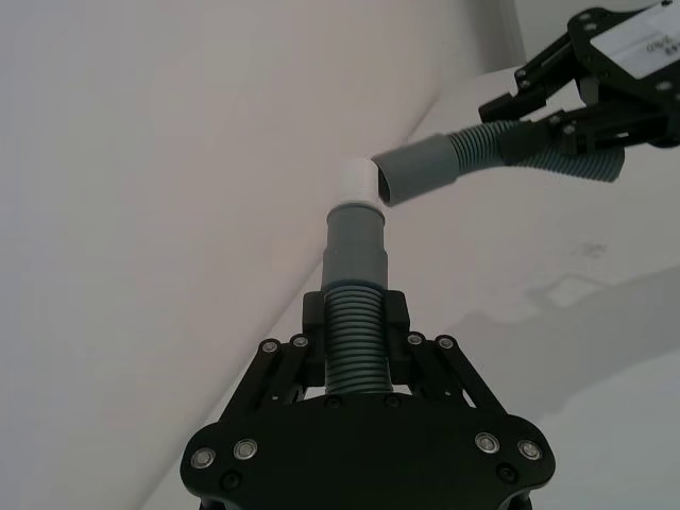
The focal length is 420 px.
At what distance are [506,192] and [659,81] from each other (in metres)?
0.315

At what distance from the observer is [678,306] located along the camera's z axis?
29.3 centimetres

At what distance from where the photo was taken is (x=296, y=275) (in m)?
0.462

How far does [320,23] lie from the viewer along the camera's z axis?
1.461 ft

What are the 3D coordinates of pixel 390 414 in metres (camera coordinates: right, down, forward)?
(0.013, 0.040, 0.106)

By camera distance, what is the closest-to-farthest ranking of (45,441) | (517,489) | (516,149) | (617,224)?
1. (517,489)
2. (516,149)
3. (45,441)
4. (617,224)

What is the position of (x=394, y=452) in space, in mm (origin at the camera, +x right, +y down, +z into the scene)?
(13, 46, 97)

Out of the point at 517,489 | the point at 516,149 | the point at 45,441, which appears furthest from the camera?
the point at 45,441

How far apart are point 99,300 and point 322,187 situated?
10.64 inches

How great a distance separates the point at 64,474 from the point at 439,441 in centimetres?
30.0

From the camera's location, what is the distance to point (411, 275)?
1.327 feet

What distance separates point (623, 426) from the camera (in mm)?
241

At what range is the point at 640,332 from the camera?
0.938ft

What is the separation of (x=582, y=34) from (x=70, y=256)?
317mm

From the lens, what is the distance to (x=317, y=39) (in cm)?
44.6

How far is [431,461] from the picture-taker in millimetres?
95

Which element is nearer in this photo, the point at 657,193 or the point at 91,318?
the point at 91,318

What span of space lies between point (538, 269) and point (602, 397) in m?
0.132

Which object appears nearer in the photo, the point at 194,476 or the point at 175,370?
the point at 194,476

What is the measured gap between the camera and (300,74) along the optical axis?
435 mm

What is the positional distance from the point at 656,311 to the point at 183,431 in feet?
1.236

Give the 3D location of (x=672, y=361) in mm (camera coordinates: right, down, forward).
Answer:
(211, 67, 263)

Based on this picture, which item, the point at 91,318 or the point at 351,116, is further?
the point at 351,116
